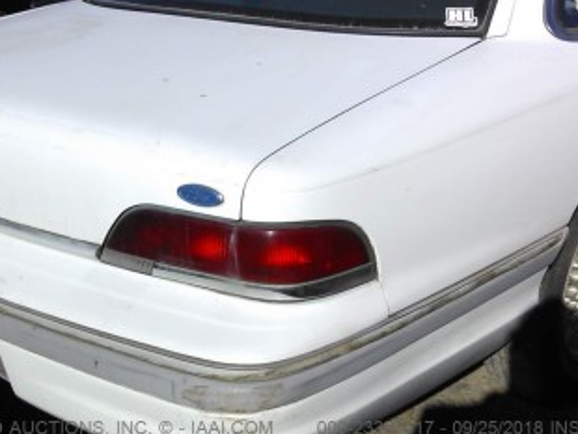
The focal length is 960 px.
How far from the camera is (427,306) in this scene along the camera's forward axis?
2.14 metres

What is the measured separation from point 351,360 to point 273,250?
0.31 m

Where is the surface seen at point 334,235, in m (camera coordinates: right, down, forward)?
(0.09, 0.04, 1.93)

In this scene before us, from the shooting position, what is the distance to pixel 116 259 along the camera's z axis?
2.05 meters

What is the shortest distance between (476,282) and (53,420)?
140 cm

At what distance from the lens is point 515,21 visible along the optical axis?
2514mm

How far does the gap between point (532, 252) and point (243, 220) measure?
36.7 inches

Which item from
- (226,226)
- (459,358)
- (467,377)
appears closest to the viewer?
(226,226)

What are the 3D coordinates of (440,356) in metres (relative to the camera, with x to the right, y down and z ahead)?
(0.36, 0.33, 2.26)

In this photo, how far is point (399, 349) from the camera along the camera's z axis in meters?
2.12

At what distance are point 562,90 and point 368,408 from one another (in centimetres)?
98

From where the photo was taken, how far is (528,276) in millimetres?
2495

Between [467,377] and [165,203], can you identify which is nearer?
[165,203]

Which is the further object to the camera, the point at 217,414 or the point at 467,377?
the point at 467,377

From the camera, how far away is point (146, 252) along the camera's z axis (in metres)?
2.00

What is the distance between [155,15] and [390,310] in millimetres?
1318

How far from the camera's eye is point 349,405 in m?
2.07

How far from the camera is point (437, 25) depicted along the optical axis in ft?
8.27

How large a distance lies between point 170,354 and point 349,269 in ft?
1.32

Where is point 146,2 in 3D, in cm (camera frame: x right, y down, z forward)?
(-45, -68, 302)

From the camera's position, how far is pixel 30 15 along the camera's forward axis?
3.10 meters

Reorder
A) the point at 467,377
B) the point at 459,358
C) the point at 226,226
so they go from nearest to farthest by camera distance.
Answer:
1. the point at 226,226
2. the point at 459,358
3. the point at 467,377

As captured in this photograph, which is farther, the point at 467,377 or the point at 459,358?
the point at 467,377
